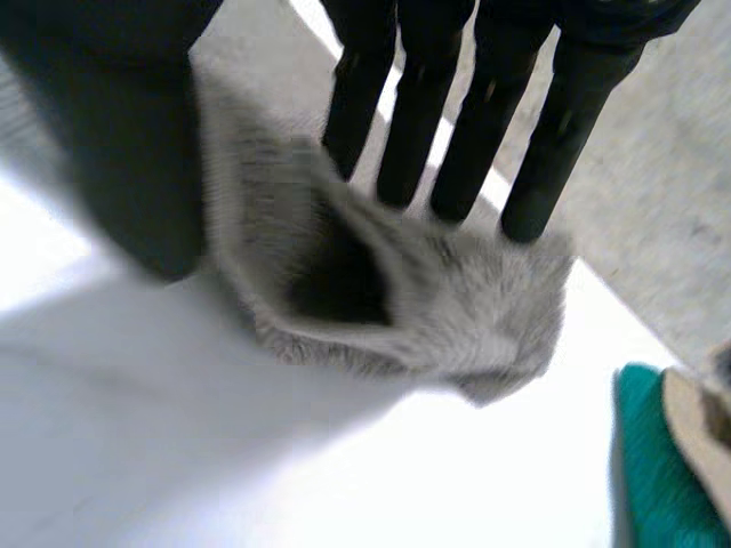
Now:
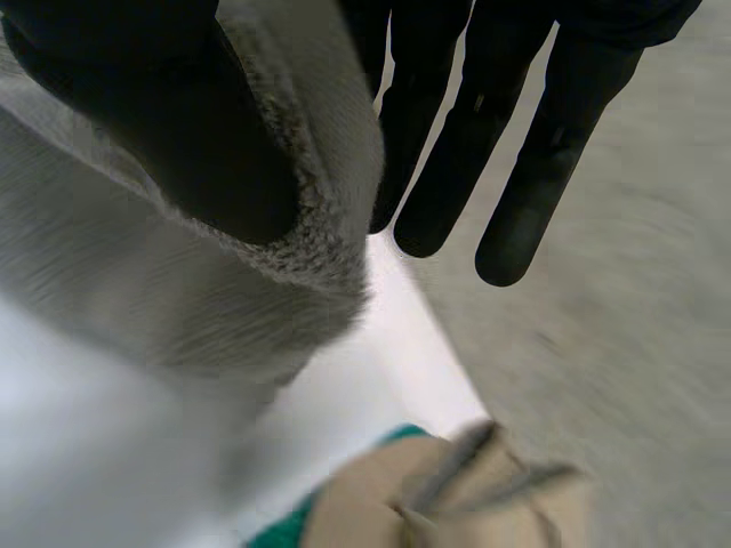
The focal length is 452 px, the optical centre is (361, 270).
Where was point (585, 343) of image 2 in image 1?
out of view
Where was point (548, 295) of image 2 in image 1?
[693, 176]
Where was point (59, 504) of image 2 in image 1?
out of view
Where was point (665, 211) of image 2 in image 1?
out of view
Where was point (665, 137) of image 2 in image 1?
out of view
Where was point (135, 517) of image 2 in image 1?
out of view
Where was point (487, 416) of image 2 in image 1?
[649, 323]
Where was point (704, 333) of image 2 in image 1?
out of view
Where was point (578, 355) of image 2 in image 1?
out of view
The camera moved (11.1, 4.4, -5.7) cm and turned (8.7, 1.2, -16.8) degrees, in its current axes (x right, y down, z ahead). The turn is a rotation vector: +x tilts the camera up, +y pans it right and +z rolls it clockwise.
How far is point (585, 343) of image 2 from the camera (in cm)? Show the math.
Same point in image 1: out of view, so can't triangulate
Depth by eye ≈ 48.8 cm
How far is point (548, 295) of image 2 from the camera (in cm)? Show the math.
Same point in image 1: (693, 176)
Lens distortion: small
Corrected for the turn = (693, 176) rotated by (-8.7, -1.2, 16.8) degrees = (680, 342)
Parallax in x = 680 - 548 = 132 px
Pixels from centre = 680 - 361 = 319 px
Depth = (focal length · move right - pixels from centre · move ahead) / parallax = (452 · 11.1 - 319 · (-5.7)) / 132 = (5017.2 - (-1818.3)) / 132 = 6835.5 / 132 = 51.8 cm
